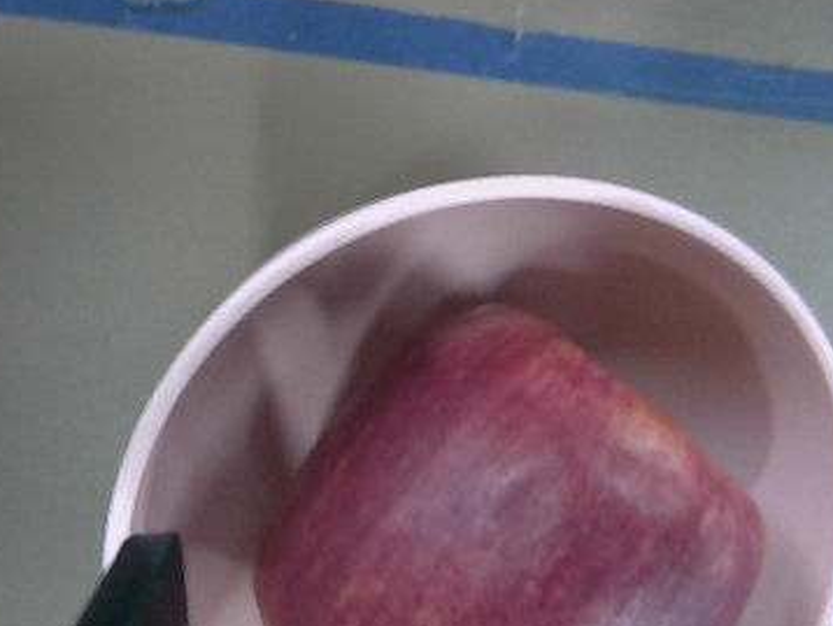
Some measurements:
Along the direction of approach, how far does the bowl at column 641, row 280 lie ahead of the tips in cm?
4.0

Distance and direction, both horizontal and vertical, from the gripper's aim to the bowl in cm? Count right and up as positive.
2.4, 3.5

